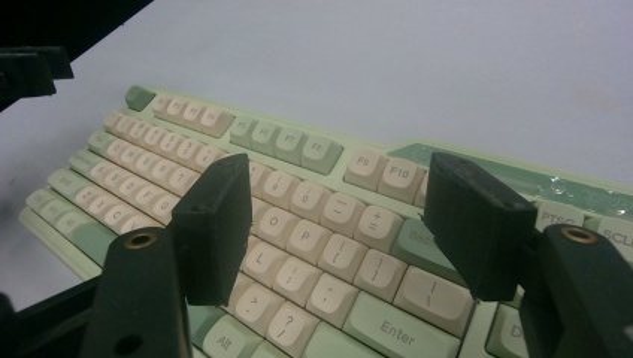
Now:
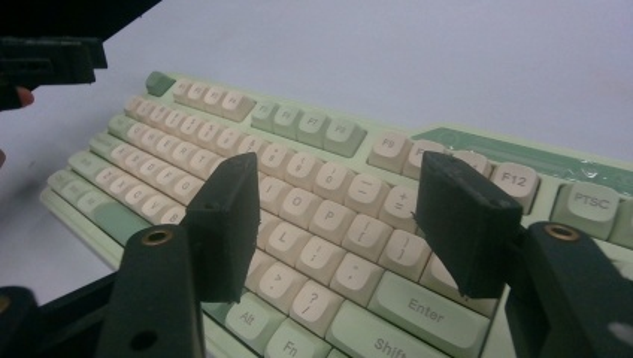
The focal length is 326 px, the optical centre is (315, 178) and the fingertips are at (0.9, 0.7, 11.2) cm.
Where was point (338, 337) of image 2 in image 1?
out of view
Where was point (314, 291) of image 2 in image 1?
[289, 314]
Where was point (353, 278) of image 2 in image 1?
[327, 300]
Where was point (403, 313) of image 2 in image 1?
[376, 336]
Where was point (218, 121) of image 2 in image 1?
[198, 137]
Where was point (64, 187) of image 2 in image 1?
[44, 207]
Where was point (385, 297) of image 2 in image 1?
[359, 320]
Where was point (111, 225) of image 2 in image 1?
[90, 247]
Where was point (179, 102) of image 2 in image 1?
[159, 117]
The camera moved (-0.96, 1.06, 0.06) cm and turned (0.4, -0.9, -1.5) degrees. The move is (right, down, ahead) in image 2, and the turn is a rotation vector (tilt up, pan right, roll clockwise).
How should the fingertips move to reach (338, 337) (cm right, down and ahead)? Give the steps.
Same point in image 1: out of view, so can't triangulate
Depth by eye ≈ 12.2 cm
Right of the camera = (x - centre x) * depth / focal length = (338 - 315) * 12.2 / 326 = 0.9 cm
Down from the camera = (y - centre y) * depth / focal length = (337 - 178) * 12.2 / 326 = 6.0 cm
Offset = (right, down, depth) - fingertips = (0.9, 6.0, 12.2) - (0.9, 0.7, 11.2) = (0.0, 5.3, 1.0) cm
Between the fingers? no
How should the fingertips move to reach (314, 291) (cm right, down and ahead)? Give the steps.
Same point in image 1: (289, 314)
Lens distortion: small
Corrected for the turn = (289, 314) rotated by (-0.4, 0.9, 1.5) degrees = (290, 316)
Shift in y = 316 - 291 = 25 px
Pixels from centre = 316 - 178 = 138 px
Depth = (focal length * move down - pixels from centre * move ahead) / shift = (326 * 1.06 - 138 * 0.06) / 25 = (345.56 - 8.28) / 25 = 337.28 / 25 = 13.5 cm
Right of the camera = (x - centre x) * depth / focal length = (314 - 315) * 13.5 / 326 = 0.0 cm
Down from the camera = (y - centre y) * depth / focal length = (291 - 178) * 13.5 / 326 = 4.7 cm
Offset = (right, down, depth) - fingertips = (0.0, 4.7, 13.5) - (0.9, 0.7, 11.2) = (-0.9, 4.0, 2.3) cm
Between the fingers? no
